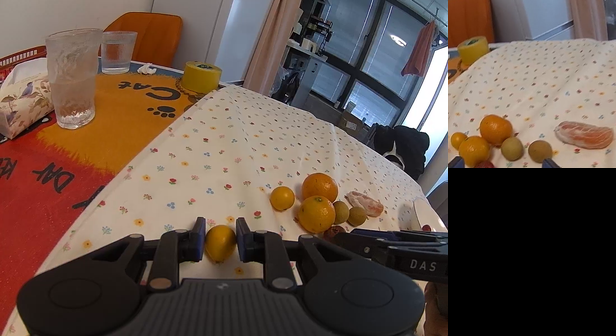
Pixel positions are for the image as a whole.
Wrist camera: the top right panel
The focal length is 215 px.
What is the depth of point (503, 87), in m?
0.400
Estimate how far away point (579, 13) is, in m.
1.079
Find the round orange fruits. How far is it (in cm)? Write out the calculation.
Position in the image: (496, 129)
Endpoints: (482, 118), (506, 138)
Span in the image = sqrt((506 - 482)^2 + (138 - 118)^2) = 31 px
Real span ≈ 4.1 cm
Distance from the camera = focal length * real span / span in the image = 215 * 4.1 / 31 = 28.4 cm
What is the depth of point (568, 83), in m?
0.338
